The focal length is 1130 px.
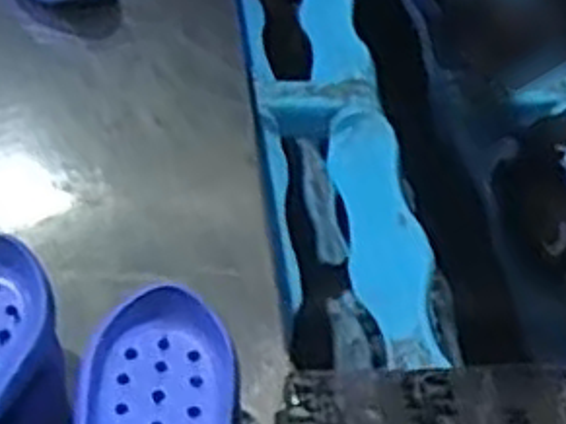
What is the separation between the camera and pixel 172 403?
1.679 ft

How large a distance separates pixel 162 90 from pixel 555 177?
0.298m

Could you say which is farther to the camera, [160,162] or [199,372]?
[160,162]

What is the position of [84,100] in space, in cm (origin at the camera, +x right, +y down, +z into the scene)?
(-14.5, -8.1, 85.3)

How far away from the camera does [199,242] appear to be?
27.01 inches

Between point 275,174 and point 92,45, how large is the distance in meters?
0.181

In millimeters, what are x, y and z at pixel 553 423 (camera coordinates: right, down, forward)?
(139, 109, 570)

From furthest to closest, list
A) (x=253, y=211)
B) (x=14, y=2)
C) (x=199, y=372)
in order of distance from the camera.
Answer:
1. (x=14, y=2)
2. (x=253, y=211)
3. (x=199, y=372)

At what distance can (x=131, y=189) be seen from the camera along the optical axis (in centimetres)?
74.7

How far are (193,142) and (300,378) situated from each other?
253mm

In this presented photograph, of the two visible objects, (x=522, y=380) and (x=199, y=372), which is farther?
(x=522, y=380)

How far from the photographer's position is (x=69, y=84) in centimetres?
87.8

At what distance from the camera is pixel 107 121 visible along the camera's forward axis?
2.714ft

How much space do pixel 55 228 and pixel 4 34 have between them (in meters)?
0.294

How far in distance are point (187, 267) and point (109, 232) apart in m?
0.065

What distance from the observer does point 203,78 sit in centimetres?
87.1

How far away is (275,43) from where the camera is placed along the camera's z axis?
3.703 feet

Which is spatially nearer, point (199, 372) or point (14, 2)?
point (199, 372)

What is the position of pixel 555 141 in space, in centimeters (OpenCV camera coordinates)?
(20.6, -5.4, 84.7)

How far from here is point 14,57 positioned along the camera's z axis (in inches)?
36.09

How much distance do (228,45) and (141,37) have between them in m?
0.072

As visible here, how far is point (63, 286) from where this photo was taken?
652 mm

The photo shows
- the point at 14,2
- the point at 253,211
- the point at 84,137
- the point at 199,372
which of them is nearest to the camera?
the point at 199,372
